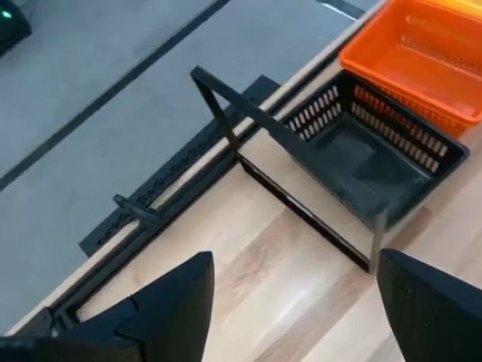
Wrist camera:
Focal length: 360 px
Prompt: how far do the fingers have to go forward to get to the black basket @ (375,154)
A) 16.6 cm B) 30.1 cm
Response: B

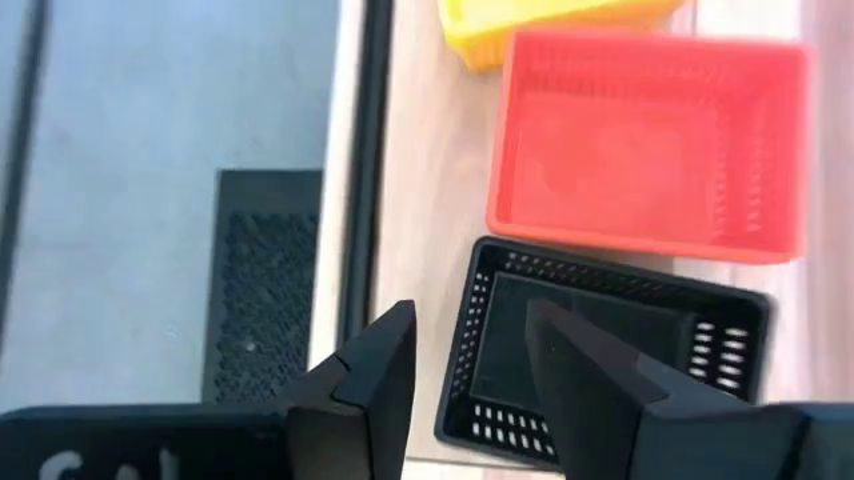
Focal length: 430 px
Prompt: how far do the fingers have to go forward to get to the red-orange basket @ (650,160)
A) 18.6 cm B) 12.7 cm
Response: A

